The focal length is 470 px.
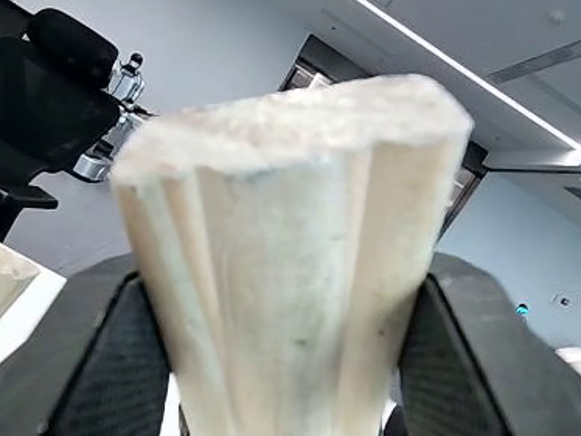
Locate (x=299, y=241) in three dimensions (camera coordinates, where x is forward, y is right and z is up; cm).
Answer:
(6.7, 0.1, -0.3)

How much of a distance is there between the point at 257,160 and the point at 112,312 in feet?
0.10

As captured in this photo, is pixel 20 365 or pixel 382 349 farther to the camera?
pixel 382 349

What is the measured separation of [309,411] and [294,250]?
1.42 inches

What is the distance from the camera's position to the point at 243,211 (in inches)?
2.53

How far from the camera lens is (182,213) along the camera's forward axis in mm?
65

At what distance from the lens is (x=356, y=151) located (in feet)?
0.21

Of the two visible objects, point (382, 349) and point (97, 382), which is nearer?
point (97, 382)

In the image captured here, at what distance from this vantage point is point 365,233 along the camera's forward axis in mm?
70

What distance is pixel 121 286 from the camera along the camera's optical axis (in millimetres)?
72

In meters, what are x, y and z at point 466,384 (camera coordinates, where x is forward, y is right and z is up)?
(0.060, 0.022, -0.021)

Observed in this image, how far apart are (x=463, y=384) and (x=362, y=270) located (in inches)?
0.82

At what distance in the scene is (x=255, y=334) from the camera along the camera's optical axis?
7.5cm

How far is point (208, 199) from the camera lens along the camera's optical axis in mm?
64

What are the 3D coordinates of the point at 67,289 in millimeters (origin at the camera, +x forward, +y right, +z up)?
(71, -34, -11)

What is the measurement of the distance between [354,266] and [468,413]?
2.5 centimetres

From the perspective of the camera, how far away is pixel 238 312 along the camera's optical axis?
0.07m

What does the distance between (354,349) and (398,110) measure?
40 mm

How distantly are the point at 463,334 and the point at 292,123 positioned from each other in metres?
0.04

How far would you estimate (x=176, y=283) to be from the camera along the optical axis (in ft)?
0.24
